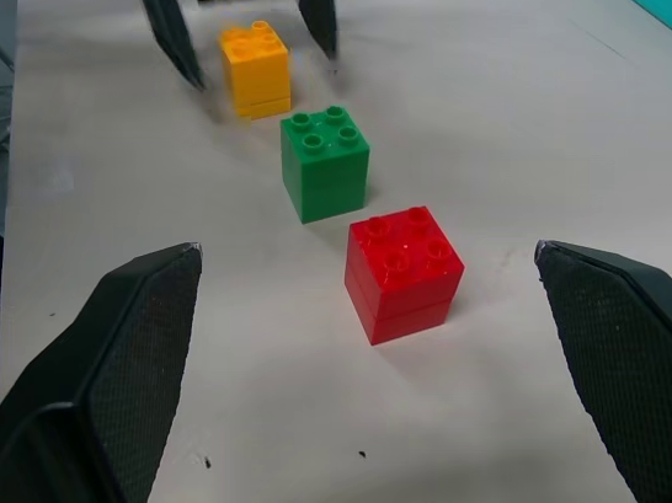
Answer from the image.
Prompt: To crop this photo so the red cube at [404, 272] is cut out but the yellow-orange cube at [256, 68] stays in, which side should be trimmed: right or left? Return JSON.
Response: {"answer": "right"}

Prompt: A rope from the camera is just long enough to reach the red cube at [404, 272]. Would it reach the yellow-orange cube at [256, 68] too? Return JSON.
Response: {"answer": "no"}

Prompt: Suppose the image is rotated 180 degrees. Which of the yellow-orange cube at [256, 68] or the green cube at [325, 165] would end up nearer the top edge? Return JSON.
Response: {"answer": "the green cube"}

